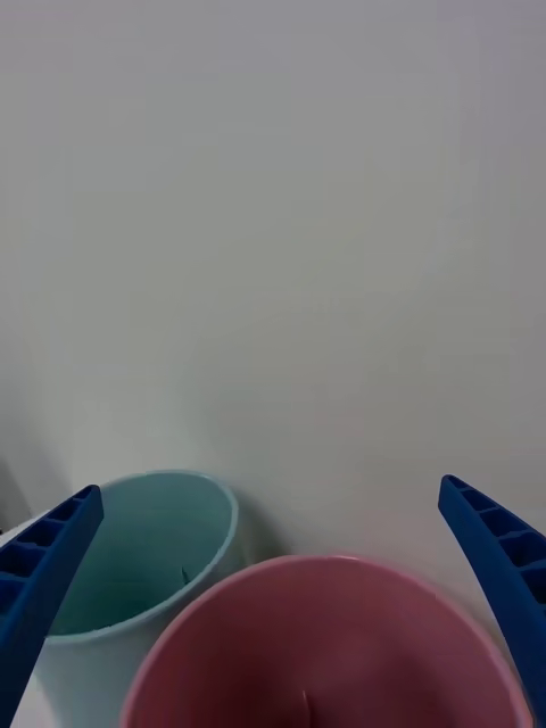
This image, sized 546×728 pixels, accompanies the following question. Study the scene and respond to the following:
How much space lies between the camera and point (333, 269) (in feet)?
0.72

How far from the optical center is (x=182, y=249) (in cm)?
30.0

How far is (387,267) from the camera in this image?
0.20m

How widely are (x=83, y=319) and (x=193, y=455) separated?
0.19m

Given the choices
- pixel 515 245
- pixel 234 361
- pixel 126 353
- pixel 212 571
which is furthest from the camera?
pixel 126 353

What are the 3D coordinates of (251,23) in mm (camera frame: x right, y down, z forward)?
(-8, -160, 206)

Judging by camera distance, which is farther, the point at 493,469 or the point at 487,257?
the point at 493,469

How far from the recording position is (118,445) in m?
0.50

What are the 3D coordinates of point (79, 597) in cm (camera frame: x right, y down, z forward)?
(-15.0, 18.3, 35.1)

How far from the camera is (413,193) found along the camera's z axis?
0.594 ft

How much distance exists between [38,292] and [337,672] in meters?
0.48

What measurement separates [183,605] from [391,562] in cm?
12.5

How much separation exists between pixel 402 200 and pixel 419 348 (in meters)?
0.07

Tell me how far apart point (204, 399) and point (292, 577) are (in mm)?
147

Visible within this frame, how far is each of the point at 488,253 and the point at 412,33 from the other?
0.09 meters

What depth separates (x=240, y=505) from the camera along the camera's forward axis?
36.8 cm

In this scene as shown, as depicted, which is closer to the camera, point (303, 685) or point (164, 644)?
point (164, 644)

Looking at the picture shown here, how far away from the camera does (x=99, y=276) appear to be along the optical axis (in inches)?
15.76

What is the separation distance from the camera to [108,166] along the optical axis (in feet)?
1.08

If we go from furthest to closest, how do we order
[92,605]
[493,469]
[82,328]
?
[82,328] > [92,605] > [493,469]

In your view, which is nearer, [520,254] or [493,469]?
[520,254]

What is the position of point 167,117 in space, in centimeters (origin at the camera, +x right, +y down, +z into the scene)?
(-6.1, -15.1, 26.7)

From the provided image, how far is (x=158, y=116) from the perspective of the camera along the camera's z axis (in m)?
0.27
